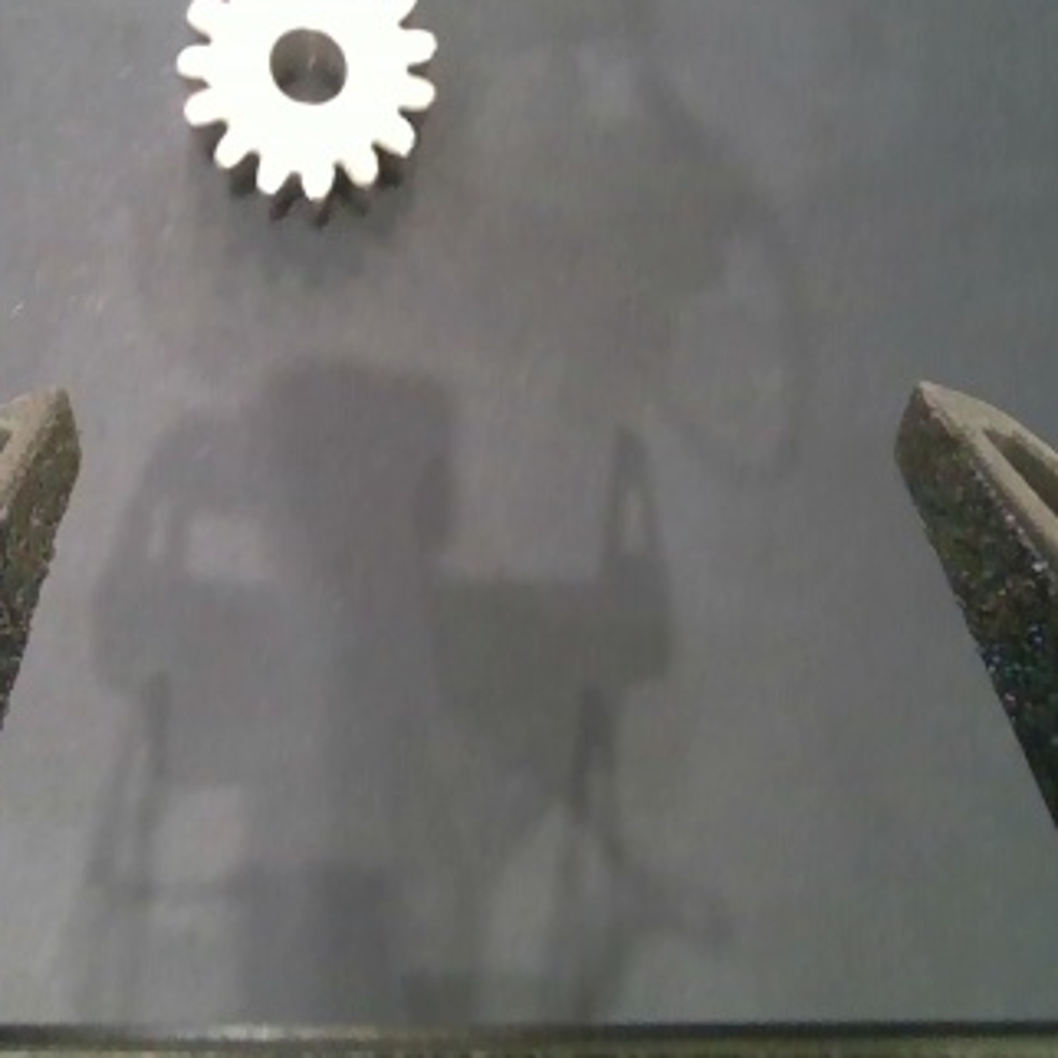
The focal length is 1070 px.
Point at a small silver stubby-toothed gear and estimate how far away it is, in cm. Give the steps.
Location: (313, 1)
Opposite edges: (190, 7), (402, 113)
Apparent size = √((402 - 190)² + (113 - 7)²) = 237 px
True size ≈ 4.5 cm
Distance = focal length × true size / apparent size = 1070 × 4.5 / 237 = 20.3 cm
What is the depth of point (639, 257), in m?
0.245
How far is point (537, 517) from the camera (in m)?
0.247
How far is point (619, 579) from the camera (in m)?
0.250
